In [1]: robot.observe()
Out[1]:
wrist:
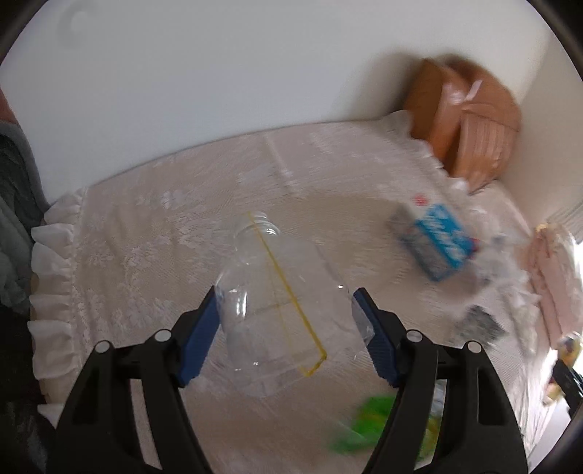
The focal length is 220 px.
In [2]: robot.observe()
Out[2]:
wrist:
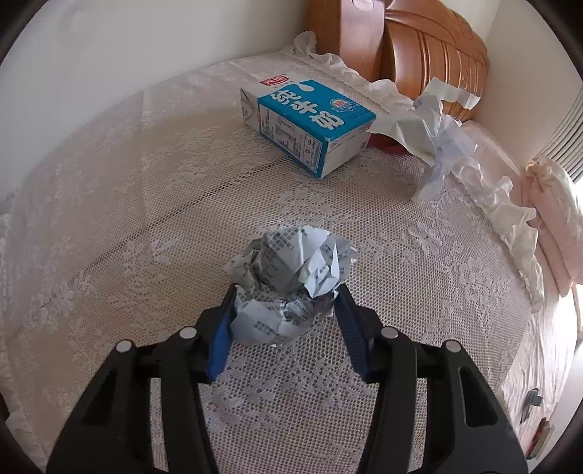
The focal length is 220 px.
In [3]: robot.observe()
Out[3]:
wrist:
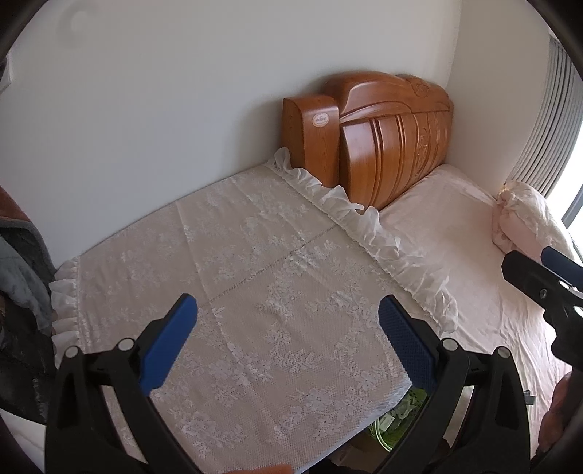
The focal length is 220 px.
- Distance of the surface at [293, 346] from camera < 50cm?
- Yep.
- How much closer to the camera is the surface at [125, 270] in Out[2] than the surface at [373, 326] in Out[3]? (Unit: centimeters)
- 19.2cm.
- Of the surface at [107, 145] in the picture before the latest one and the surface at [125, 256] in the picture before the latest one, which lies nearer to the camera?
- The surface at [125, 256] in the picture before the latest one.
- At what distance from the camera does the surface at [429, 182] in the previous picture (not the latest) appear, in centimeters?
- 15.1cm.
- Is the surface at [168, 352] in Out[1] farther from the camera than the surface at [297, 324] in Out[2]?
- Nope.
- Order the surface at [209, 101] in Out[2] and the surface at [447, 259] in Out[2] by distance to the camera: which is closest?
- The surface at [447, 259] in Out[2].
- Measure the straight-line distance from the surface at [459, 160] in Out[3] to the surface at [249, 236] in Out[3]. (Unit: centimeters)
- 174.9cm.
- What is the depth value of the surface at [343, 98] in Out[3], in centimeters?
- 52.1cm.
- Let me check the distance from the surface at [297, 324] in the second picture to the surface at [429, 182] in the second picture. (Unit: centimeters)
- 14.8cm.
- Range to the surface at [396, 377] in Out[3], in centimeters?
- 26.2cm.
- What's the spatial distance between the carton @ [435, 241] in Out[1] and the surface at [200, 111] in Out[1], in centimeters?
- 34.7cm.
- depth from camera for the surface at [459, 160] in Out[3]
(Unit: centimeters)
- 129.0cm.
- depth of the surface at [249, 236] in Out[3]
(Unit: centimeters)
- 43.4cm.
